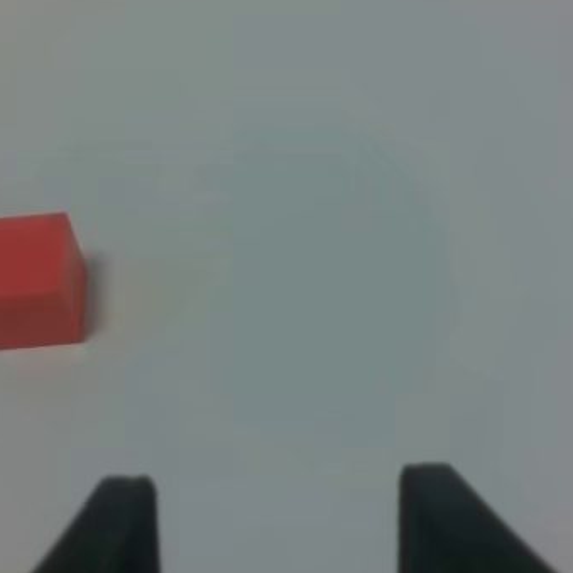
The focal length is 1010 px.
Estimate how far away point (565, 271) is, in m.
0.41
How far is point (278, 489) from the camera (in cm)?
36.0
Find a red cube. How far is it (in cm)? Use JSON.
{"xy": [26, 279], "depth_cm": 37.9}
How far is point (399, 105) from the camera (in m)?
0.48
